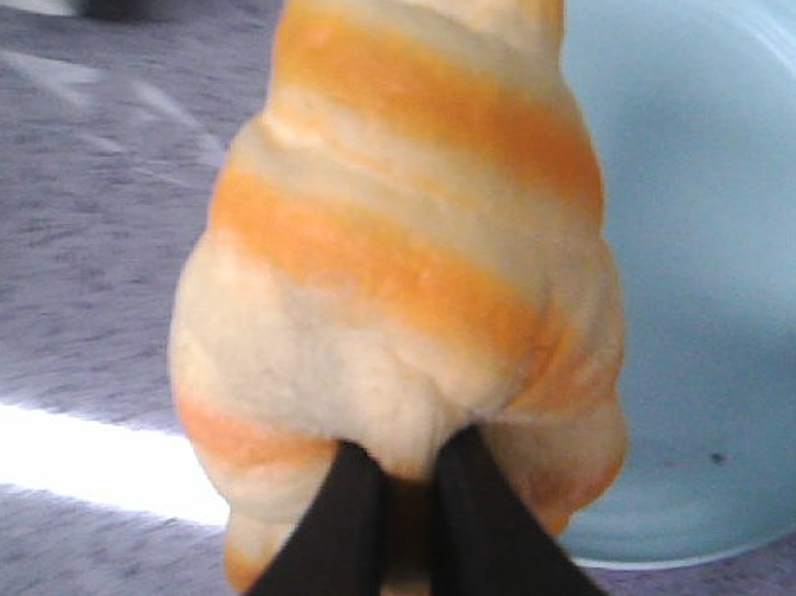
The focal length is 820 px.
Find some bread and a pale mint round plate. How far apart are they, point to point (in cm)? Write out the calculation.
Bread: at (399, 278), depth ≈ 11.4 cm
Pale mint round plate: at (763, 105), depth ≈ 26.3 cm
Gap across the image ≈ 12.4 cm
Depth gap = 26.3 − 11.4 = 14.9 cm
Straight-line distance = √(gap across the image² + depth gap²) = √(12.4² + 14.9²) = 19.4 cm
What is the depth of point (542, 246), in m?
0.122
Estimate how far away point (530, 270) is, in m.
0.119
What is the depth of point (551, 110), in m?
0.126
